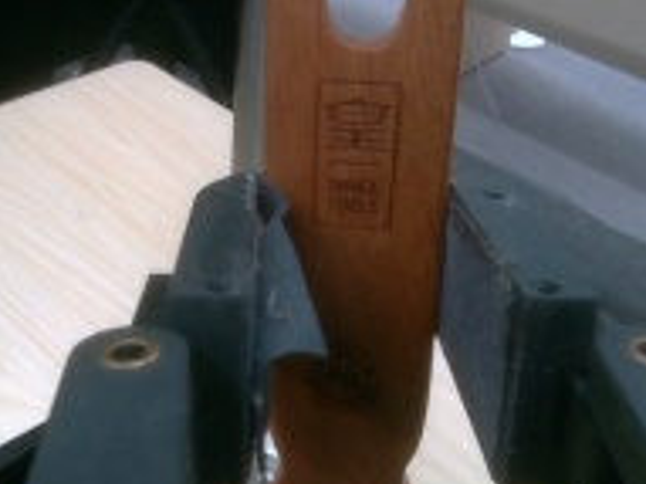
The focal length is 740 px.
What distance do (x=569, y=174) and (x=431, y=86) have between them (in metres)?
2.212

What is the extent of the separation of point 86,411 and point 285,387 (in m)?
0.042

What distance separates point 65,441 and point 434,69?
60 millimetres

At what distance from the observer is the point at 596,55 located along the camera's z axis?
6.012 feet

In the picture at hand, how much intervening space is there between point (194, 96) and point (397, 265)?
662 millimetres

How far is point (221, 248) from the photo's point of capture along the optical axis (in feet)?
0.270

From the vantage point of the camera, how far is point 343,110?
0.302 feet

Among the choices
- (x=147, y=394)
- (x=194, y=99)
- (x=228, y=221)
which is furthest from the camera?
(x=194, y=99)

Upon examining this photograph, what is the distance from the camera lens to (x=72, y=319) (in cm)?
50.0

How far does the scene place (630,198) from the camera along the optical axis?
213.7 cm

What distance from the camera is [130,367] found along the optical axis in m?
0.067

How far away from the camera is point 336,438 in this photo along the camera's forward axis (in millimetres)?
101

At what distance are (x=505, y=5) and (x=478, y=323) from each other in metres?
1.974

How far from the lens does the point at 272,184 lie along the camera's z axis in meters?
0.095

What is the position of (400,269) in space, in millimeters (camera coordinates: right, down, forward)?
(10, 3, 97)

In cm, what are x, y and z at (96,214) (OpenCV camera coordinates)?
(-18.2, -2.2, 58.0)

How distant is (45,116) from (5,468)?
0.658m

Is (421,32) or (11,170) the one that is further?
(11,170)

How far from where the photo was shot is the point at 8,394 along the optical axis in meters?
0.452

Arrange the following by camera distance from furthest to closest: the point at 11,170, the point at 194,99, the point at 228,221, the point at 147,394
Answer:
the point at 194,99, the point at 11,170, the point at 228,221, the point at 147,394

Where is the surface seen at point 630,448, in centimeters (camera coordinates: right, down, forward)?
(2.5, 1.7, 6.4)

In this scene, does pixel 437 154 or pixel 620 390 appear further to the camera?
pixel 437 154

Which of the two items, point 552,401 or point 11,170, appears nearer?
point 552,401
